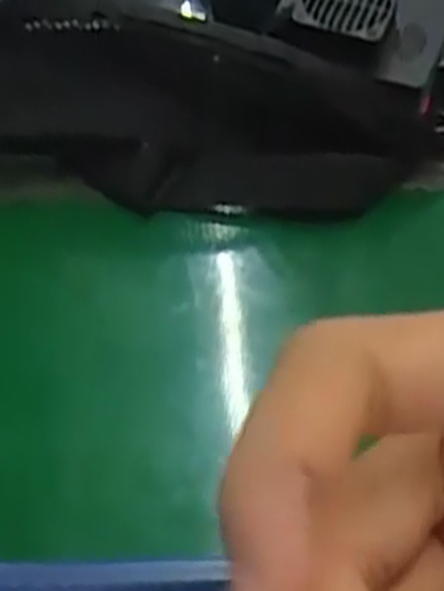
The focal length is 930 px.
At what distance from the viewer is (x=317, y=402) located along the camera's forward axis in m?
0.131

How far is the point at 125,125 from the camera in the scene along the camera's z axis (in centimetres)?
43.0

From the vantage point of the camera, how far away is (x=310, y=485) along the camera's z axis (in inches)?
4.90

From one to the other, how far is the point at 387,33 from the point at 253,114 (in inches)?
2.64

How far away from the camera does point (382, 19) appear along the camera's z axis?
418 mm

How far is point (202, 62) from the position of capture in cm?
42.1

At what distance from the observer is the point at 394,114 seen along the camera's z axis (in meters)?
0.429

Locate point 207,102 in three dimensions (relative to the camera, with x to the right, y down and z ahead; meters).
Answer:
(-0.006, -0.083, 0.427)

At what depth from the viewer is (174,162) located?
43.3 cm

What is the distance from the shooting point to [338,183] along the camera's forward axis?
0.419 metres

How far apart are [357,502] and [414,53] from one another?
1.034 ft

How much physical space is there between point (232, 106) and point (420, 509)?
29.8 cm

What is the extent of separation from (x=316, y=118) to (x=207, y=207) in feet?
0.202

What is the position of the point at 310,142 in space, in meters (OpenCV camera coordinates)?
(0.040, -0.067, 0.428)

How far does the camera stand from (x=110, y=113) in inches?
16.89

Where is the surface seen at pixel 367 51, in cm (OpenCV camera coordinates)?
(6.3, -10.4, 42.1)
